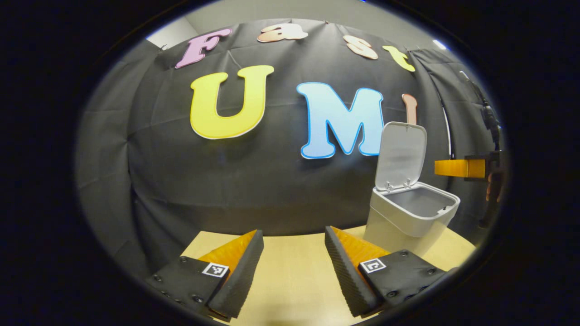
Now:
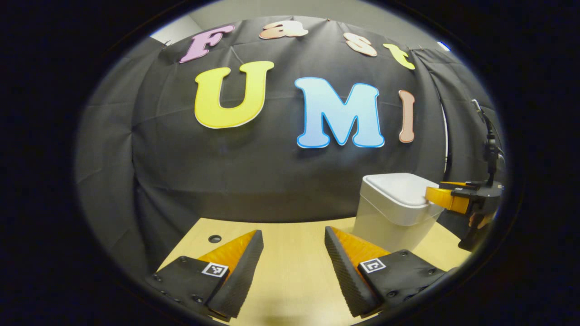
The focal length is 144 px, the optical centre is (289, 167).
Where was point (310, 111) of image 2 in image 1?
[314, 118]
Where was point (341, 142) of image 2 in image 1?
[347, 151]
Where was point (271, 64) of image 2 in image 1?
[270, 69]
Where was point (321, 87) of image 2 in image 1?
[325, 92]
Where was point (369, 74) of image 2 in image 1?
[372, 77]
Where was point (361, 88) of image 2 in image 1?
[365, 93]
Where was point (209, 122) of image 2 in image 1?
[206, 132]
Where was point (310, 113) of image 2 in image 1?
[313, 121]
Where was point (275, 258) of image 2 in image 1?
[282, 273]
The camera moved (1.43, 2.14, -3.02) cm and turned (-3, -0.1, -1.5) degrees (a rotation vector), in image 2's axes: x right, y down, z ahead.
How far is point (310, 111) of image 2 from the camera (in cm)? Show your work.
In image 1: (314, 118)
Lens distortion: too large to triangulate
Depth ≈ 47.3 cm
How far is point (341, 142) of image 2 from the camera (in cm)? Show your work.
In image 1: (347, 151)
Lens distortion: small
With the camera's turn undone = (347, 151) rotated by (3, 0.1, 1.5) degrees = (348, 145)
Parallax in x = 348 − 341 = 7 px, too small to triangulate
Depth ≈ 49.9 cm
